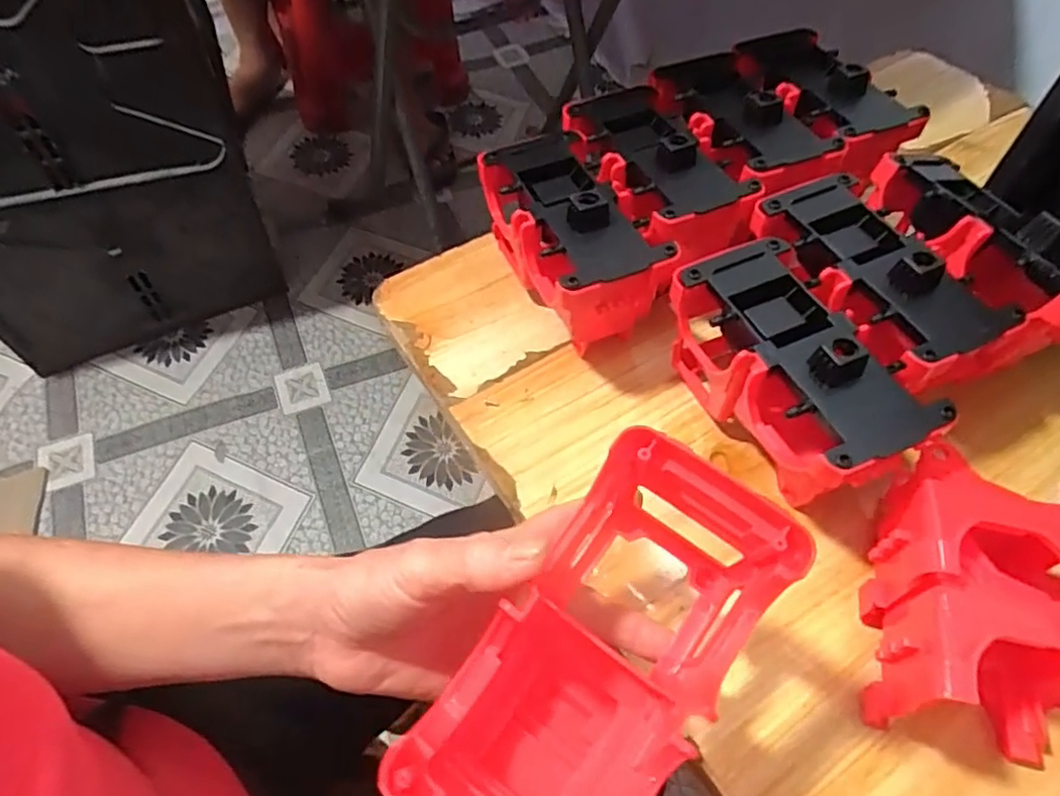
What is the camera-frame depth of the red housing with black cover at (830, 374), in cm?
37.4
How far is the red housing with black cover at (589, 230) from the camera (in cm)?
45.0
